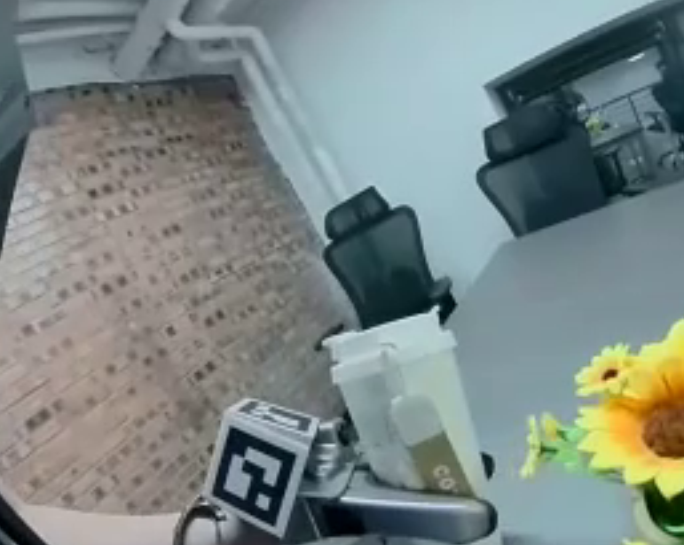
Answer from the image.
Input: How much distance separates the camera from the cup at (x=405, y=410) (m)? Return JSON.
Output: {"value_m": 0.21}
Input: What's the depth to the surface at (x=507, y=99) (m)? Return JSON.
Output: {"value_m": 1.90}
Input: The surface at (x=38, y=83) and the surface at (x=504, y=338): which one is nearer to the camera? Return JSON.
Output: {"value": "surface at (x=504, y=338)"}
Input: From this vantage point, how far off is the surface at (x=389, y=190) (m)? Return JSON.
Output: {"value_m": 2.19}
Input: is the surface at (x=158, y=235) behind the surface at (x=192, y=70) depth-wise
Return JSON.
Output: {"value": false}
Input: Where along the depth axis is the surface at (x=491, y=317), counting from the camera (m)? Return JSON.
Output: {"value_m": 0.71}
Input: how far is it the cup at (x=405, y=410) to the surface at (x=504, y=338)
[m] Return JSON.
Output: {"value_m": 0.44}
